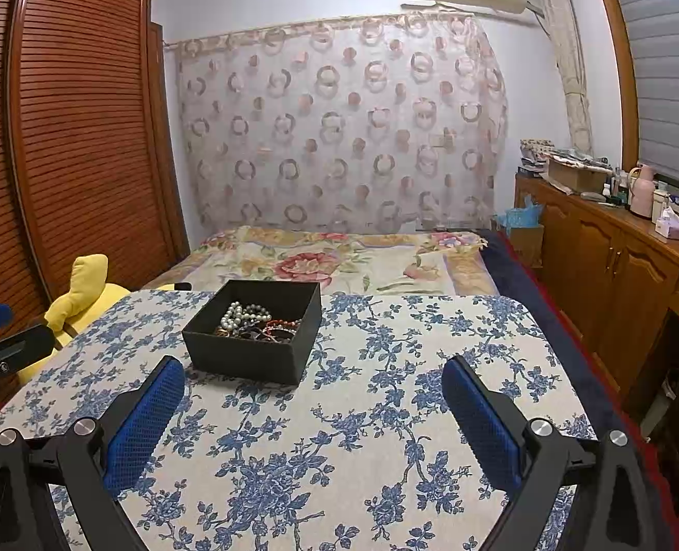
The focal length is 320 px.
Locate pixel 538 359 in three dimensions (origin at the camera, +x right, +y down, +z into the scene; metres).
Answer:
(0.237, 0.099, 0.314)

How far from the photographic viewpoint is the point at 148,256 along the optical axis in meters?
1.190

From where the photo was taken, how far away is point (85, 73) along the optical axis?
66.4 cm

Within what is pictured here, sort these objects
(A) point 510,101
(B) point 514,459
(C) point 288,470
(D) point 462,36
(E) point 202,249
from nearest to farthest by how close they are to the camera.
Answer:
(B) point 514,459
(C) point 288,470
(E) point 202,249
(D) point 462,36
(A) point 510,101

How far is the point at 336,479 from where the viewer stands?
214mm

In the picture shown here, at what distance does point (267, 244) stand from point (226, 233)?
0.228 metres

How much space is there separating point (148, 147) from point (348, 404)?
1.363 m

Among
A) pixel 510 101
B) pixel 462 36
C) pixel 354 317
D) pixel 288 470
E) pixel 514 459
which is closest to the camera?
pixel 514 459

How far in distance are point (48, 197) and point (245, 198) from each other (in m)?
1.616

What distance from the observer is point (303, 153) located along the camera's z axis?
2.043 metres

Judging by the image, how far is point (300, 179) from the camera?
83.60 inches

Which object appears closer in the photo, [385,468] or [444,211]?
[385,468]

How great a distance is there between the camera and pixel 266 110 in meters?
1.928

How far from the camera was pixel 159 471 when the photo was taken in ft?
0.678

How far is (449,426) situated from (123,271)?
1.218m

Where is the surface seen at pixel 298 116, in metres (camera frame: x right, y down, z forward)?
(-0.257, -1.069, 1.939)

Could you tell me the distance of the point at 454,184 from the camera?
2020mm

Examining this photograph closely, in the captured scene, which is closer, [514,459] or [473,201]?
[514,459]

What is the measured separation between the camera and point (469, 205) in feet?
6.770

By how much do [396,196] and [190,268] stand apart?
4.787 ft

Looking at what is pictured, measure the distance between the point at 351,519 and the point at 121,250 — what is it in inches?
47.85

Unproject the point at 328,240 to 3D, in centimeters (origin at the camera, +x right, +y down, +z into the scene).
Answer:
(-5.2, -16.5, 149.7)

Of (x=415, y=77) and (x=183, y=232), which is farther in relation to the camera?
(x=183, y=232)
